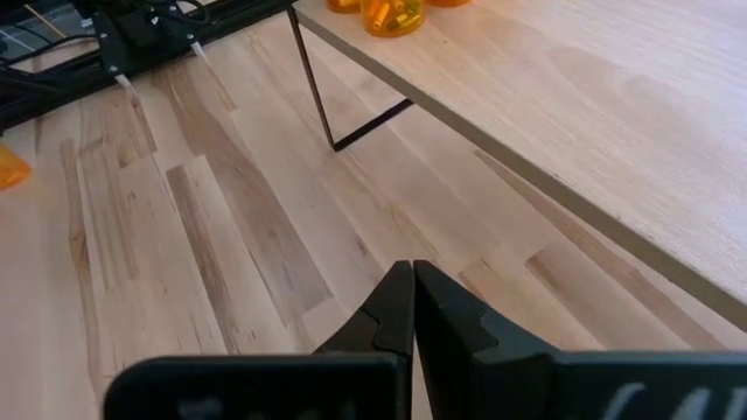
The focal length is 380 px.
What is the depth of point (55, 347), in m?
0.298
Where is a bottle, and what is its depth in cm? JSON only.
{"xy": [405, 18], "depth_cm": 22.0}
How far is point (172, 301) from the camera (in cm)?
30.8
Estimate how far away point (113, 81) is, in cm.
50.3
